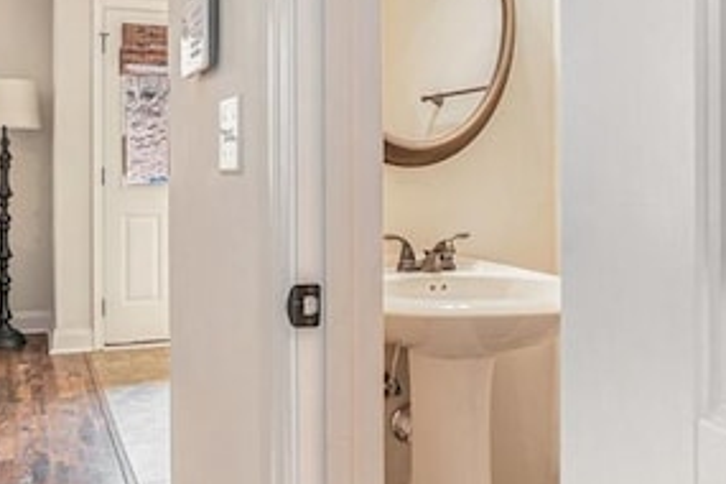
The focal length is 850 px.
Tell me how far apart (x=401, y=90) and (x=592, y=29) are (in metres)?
1.60

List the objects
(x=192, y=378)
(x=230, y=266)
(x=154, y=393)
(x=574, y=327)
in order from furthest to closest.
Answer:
1. (x=154, y=393)
2. (x=192, y=378)
3. (x=230, y=266)
4. (x=574, y=327)

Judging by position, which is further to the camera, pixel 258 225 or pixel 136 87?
pixel 136 87

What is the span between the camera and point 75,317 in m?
4.98

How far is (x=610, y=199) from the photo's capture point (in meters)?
0.41

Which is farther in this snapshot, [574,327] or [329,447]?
[329,447]

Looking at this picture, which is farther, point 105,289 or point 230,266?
point 105,289

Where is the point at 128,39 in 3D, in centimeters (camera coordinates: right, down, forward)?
(-142, -123, 500)

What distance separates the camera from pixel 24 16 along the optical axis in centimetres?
527

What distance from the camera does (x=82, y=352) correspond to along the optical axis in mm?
4927

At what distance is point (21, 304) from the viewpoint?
17.8ft

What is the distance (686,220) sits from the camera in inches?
14.5

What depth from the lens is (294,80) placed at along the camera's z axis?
1.11m

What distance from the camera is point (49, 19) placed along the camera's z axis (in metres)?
5.33

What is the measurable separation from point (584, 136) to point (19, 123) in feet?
16.4

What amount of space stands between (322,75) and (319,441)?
49cm

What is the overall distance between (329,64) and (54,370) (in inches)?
152

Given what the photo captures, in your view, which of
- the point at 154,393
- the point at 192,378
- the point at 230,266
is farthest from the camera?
the point at 154,393

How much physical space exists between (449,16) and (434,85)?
18cm

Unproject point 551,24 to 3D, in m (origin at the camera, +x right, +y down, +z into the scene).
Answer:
(0.48, -0.56, 2.14)

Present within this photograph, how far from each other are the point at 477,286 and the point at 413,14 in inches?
26.1

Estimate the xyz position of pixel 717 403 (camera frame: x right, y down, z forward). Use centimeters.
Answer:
(15, 7, 37)

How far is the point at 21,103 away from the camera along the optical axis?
16.1 feet
